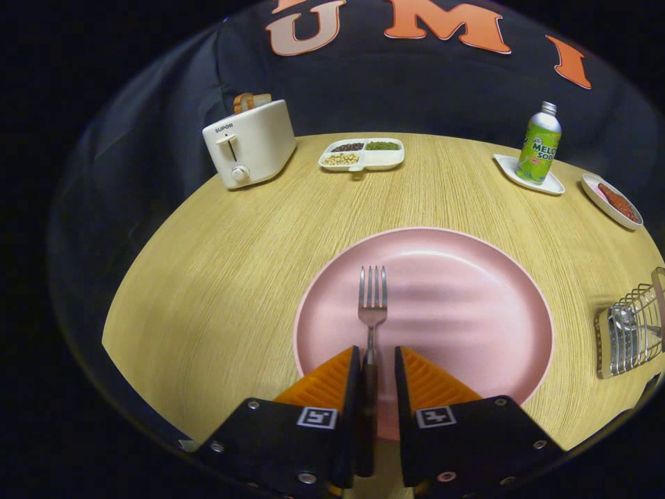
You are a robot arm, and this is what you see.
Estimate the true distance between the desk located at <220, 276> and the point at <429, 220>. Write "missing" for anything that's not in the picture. about 248 millimeters
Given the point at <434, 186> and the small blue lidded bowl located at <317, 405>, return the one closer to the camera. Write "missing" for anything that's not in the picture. missing
